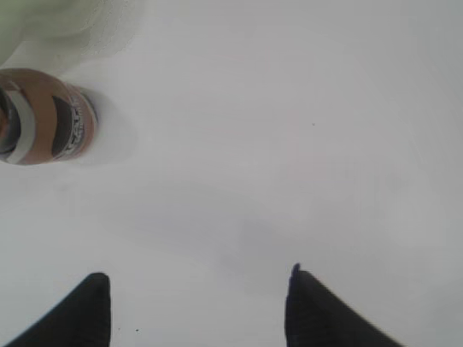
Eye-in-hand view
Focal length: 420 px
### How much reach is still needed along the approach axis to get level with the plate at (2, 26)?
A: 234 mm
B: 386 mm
A

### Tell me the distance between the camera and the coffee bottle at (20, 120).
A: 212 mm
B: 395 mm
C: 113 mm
A

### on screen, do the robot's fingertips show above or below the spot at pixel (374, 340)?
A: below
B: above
B

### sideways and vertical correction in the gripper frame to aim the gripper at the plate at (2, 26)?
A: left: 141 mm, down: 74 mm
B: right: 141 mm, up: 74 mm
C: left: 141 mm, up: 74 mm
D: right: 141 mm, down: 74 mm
C

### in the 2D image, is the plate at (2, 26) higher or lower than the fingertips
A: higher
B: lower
A

